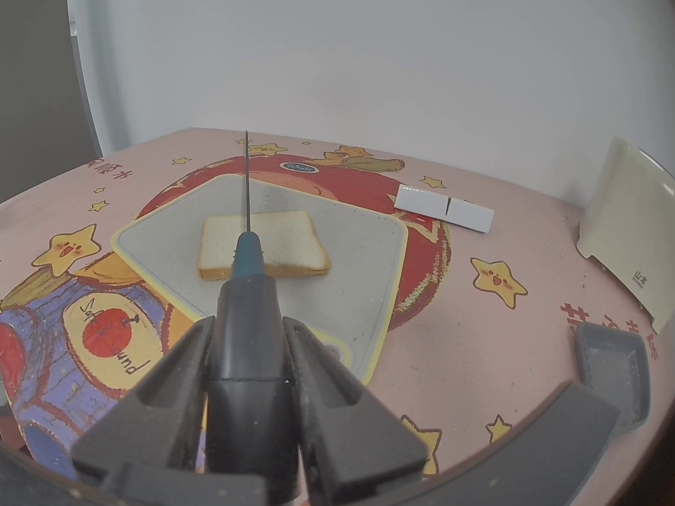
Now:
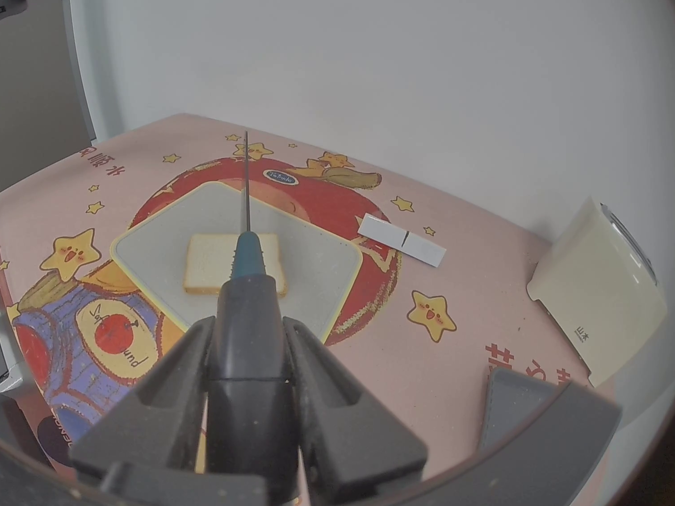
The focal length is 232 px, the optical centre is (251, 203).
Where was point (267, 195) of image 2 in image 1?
[288, 182]
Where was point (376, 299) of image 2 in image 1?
[435, 270]
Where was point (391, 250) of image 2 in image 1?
[435, 221]
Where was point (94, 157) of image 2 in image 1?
[101, 166]
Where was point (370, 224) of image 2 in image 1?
[406, 196]
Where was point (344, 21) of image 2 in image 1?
[343, 13]
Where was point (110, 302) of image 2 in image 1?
[106, 295]
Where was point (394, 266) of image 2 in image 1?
[442, 236]
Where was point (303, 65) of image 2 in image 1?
[308, 61]
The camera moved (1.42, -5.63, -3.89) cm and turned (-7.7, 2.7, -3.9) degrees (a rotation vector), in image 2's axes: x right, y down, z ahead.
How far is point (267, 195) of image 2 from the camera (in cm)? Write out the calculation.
In image 1: (288, 182)
Lens distortion: small
With the camera's turn undone = (288, 182) rotated by (7.7, -2.7, 3.9) degrees = (280, 153)
Shift in y = 153 − 195 = -42 px
Pixels from centre = 153 − 203 = -50 px
Depth = (focal length × move down − pixels from centre × move ahead) ÷ shift = (232 × (-5.63) − (-50) × (-3.89)) ÷ (-42) = (-1306.16 − 194.5) ÷ (-42) = -1500.66 ÷ (-42) = 35.7 cm
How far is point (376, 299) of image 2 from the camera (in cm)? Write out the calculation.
In image 1: (435, 270)
Lens distortion: too large to triangulate
Depth ≈ 21.5 cm
